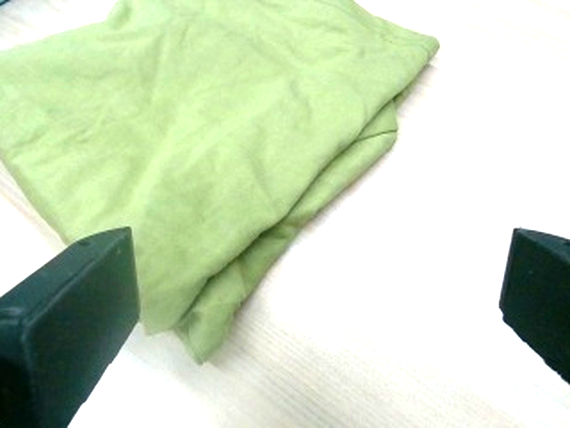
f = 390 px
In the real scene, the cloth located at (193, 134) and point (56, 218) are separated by 3.0 inches, point to point.
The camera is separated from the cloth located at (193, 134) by 8.0 inches.
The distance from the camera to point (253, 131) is 7.8 inches.
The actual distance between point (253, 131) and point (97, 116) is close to 3.2 inches.
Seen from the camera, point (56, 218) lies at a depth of 6.6 inches.
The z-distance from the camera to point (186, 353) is 6.5 inches.
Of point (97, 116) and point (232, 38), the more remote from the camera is point (232, 38).
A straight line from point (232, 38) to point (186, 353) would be 7.2 inches long.
